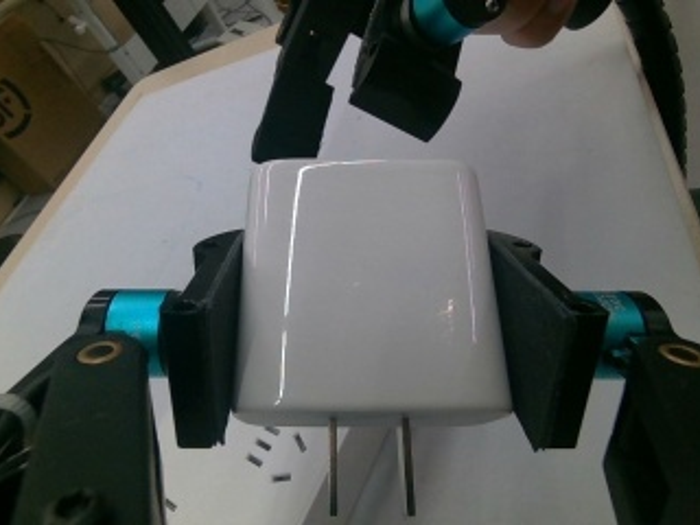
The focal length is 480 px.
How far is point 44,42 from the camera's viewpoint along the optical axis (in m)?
2.295

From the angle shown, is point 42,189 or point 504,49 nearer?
point 504,49

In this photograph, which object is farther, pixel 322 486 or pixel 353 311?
pixel 322 486

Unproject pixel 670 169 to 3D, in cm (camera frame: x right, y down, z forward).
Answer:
(14.6, -4.3, 22.6)

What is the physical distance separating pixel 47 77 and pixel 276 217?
2.841 meters

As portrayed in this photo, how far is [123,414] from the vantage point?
56 mm

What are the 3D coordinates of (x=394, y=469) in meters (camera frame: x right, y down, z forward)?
(0.017, 0.080, 0.185)

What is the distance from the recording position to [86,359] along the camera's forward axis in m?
0.066

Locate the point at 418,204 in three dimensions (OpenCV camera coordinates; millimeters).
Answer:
(14, -12, 100)

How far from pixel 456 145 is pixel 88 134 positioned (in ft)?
9.009

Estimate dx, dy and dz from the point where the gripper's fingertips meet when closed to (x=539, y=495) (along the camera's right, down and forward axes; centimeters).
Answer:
(6.1, 7.7, 5.2)

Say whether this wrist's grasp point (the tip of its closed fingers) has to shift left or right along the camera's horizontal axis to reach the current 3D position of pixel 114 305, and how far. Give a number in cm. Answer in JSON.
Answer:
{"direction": "left", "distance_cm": 4.5}

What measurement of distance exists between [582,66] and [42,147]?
2.662m

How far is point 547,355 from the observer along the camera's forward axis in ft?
0.255

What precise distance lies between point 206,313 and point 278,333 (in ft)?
0.059

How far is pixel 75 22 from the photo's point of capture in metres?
2.276

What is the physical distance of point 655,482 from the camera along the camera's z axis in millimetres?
68

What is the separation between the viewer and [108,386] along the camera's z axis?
0.061 meters

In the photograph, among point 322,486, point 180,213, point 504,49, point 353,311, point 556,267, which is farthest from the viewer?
point 180,213

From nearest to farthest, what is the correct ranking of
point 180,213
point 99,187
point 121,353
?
point 121,353
point 180,213
point 99,187

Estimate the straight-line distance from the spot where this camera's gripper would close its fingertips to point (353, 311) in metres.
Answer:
0.023

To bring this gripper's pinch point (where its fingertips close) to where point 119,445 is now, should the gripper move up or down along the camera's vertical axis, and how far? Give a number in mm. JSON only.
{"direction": "down", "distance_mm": 19}

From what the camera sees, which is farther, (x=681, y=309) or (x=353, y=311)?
(x=681, y=309)

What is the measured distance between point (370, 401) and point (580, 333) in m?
0.036

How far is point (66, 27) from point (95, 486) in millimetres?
2984

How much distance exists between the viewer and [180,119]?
482 millimetres

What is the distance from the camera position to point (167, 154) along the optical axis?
0.442 meters
